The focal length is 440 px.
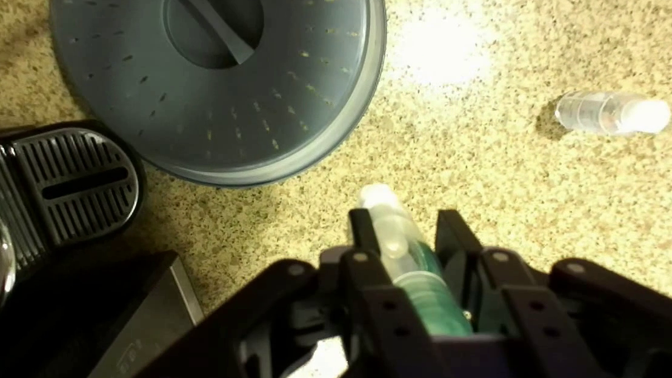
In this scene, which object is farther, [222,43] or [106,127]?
[106,127]

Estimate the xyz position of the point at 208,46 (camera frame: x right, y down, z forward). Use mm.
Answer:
(-87, -97, 303)

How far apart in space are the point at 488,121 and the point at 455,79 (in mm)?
50

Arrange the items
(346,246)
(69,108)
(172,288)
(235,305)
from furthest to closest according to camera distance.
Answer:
(69,108)
(172,288)
(346,246)
(235,305)

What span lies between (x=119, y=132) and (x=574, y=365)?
1.007ft

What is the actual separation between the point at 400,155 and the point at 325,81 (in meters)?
0.129

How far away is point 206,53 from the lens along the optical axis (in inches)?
11.96

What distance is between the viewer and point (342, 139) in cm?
38.1

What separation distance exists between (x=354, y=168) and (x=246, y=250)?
0.127 m

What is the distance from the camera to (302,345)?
12.0cm

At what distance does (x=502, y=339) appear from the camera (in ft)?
0.319

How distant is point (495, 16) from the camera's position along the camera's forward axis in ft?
1.298

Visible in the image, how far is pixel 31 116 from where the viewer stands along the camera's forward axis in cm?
37.4

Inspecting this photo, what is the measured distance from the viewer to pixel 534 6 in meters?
0.397

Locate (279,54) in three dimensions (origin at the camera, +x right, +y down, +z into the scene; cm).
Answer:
(-3.9, -9.2, 30.5)

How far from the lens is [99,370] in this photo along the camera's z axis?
22.4 cm

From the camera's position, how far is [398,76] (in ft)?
1.304

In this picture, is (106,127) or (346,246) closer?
(346,246)

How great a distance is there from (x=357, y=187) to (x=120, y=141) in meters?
0.203

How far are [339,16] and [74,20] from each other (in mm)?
174

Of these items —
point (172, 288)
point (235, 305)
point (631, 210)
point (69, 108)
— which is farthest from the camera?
point (631, 210)

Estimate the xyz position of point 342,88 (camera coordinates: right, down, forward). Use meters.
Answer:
(0.004, -0.071, 0.314)

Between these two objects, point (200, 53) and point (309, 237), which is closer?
point (200, 53)
